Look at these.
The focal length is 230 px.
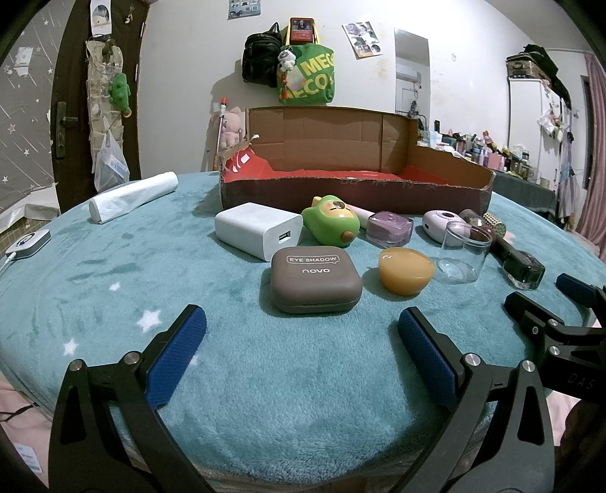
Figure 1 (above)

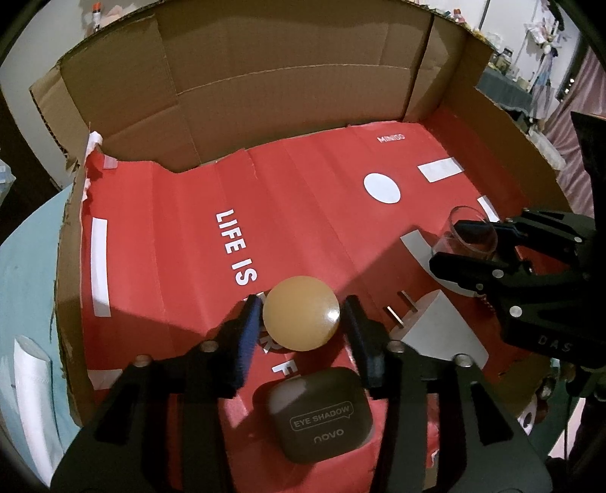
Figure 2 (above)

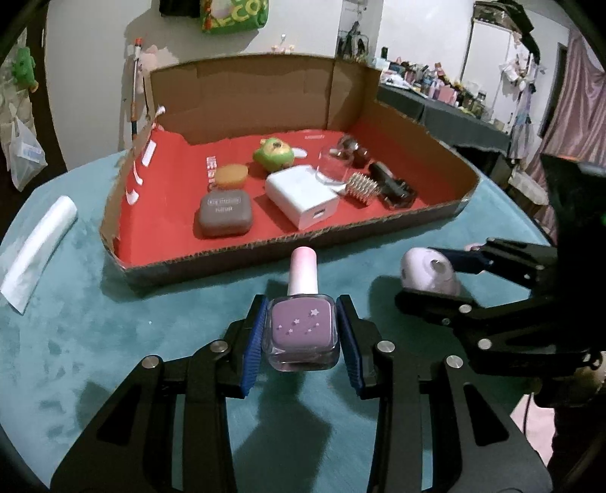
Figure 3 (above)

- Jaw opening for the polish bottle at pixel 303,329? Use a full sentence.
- A gripper closing on the polish bottle at pixel 303,329 needs an opening of about 0.033 m.
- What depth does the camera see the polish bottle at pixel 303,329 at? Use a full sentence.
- The camera sees the polish bottle at pixel 303,329 at a depth of 0.098 m.
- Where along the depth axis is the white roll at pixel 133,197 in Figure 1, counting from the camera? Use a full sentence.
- The picture puts the white roll at pixel 133,197 in Figure 1 at a depth of 0.265 m.
